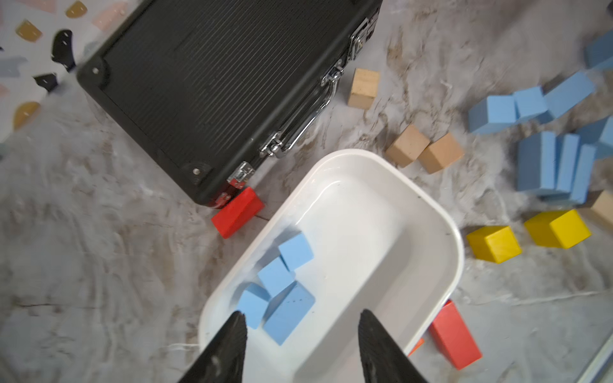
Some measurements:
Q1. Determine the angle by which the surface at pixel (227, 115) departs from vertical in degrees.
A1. 89

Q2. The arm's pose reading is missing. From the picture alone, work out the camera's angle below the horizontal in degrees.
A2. 82

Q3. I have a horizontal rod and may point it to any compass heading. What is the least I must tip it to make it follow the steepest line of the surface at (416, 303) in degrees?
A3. 83

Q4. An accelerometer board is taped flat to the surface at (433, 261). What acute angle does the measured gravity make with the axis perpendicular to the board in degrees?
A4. 84

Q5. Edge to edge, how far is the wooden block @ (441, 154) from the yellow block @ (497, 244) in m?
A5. 0.074

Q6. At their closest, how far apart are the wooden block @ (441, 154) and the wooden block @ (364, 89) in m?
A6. 0.079

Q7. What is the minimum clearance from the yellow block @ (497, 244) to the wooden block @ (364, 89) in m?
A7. 0.180

